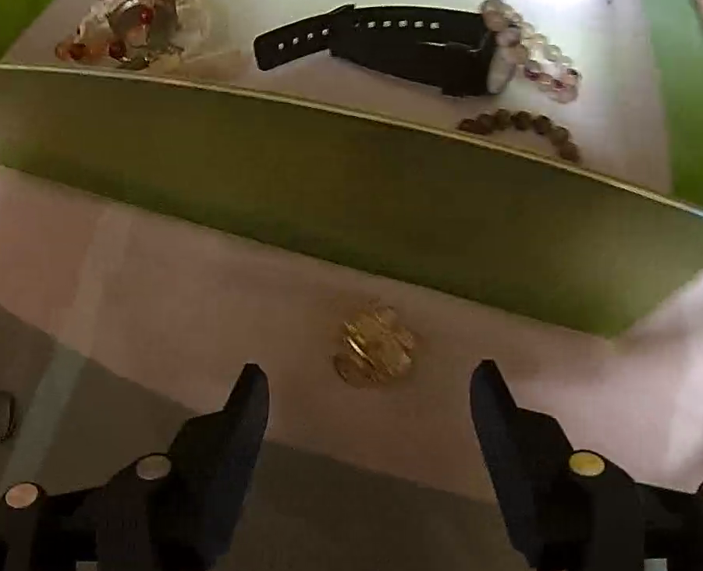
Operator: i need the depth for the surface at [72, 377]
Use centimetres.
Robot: 14
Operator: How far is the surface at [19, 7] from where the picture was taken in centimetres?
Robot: 15
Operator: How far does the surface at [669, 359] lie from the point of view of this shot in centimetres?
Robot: 13
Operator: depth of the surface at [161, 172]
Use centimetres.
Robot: 13
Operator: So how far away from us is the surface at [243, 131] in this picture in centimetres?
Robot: 10
